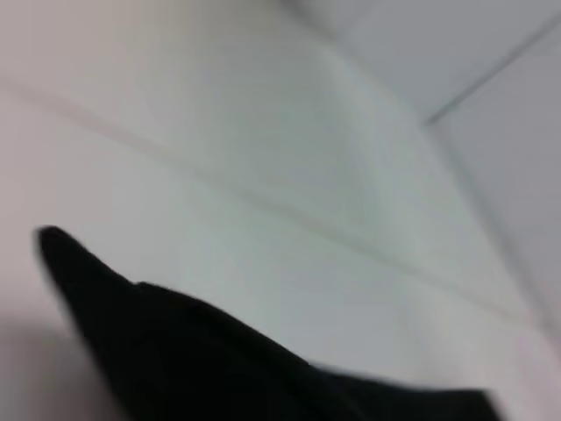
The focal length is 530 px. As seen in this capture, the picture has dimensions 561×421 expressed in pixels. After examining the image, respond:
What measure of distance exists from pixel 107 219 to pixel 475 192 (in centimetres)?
102.4

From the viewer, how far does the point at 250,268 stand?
41.7 centimetres

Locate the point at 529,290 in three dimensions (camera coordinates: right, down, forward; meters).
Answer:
(0.477, 0.145, 1.012)

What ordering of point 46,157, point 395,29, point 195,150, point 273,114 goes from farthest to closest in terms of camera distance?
point 395,29 > point 273,114 > point 195,150 > point 46,157

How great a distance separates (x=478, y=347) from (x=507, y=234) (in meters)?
0.567

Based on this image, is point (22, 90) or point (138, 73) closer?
point (22, 90)

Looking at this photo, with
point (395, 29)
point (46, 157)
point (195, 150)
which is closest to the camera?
point (46, 157)

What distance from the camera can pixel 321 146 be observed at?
69.0cm

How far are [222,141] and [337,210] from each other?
0.167 meters

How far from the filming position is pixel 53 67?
1.293ft

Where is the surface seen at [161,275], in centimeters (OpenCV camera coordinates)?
(-7.3, 4.0, 34.4)

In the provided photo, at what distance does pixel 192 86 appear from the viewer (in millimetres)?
535

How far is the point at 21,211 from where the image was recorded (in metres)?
0.297

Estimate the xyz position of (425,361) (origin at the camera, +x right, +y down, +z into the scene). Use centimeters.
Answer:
(15.0, 14.8, 53.6)

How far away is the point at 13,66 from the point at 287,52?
0.524m

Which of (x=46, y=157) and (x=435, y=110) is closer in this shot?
(x=46, y=157)

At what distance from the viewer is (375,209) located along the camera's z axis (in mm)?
691

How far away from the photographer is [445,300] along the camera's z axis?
675 mm

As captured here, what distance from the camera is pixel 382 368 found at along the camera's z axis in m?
0.466

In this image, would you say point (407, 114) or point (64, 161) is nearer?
point (64, 161)

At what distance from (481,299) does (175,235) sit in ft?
1.820

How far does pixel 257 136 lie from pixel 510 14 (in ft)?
2.800

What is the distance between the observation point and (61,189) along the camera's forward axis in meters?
0.328
